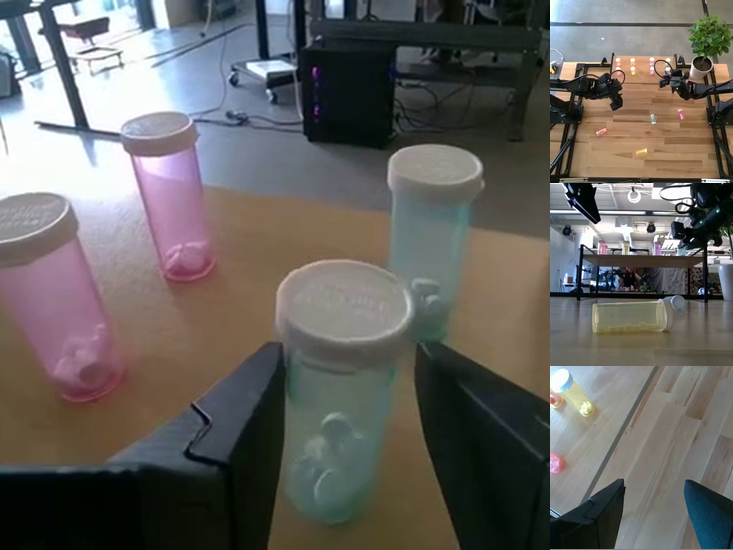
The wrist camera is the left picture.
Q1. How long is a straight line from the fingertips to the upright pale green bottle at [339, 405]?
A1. 1.4 centimetres

